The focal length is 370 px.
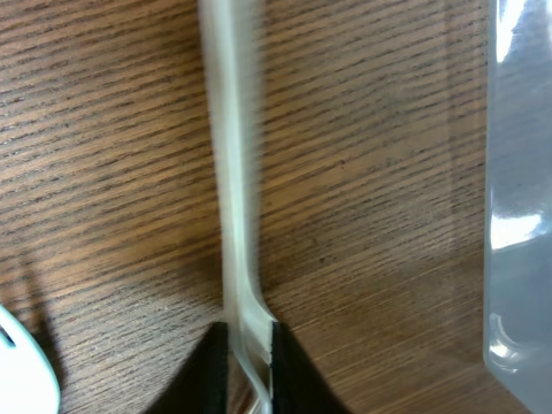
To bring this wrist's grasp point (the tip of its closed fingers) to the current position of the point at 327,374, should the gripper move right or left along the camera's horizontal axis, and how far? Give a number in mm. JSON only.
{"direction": "right", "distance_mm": 24}

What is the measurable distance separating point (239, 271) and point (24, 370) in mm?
64

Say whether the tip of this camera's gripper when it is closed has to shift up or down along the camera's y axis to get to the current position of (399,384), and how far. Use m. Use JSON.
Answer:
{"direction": "down", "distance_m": 0.030}

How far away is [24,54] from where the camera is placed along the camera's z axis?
77 mm

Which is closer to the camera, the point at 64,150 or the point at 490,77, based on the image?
the point at 64,150

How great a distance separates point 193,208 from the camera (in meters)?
0.10

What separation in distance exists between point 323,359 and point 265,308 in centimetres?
3.1

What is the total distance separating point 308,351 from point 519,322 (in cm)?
8.3

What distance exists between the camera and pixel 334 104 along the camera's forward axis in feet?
0.33

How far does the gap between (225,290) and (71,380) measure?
0.168 ft

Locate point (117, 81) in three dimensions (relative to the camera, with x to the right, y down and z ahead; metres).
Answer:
(-0.037, -0.029, 0.084)

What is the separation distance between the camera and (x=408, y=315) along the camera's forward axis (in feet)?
0.42

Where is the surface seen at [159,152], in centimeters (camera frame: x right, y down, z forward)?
(-2.9, -1.4, 9.1)

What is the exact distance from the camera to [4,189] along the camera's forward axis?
8.3 centimetres

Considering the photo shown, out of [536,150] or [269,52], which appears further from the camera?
[536,150]

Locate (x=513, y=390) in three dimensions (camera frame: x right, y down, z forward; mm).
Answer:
(96, 74, 155)

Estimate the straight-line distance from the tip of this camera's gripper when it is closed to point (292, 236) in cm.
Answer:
3.1

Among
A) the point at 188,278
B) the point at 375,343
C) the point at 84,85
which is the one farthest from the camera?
the point at 375,343

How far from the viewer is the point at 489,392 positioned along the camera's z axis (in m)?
0.15

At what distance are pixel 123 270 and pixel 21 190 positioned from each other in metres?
0.03

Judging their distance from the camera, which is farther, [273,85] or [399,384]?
[399,384]

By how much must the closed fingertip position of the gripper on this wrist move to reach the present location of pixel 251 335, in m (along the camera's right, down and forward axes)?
(-0.001, 0.005, 0.018)

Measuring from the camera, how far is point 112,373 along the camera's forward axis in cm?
10.5

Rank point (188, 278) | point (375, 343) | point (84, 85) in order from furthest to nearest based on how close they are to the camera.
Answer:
point (375, 343), point (188, 278), point (84, 85)

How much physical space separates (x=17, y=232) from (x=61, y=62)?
0.04 metres

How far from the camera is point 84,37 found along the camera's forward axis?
7.9 cm

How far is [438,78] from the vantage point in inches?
4.14
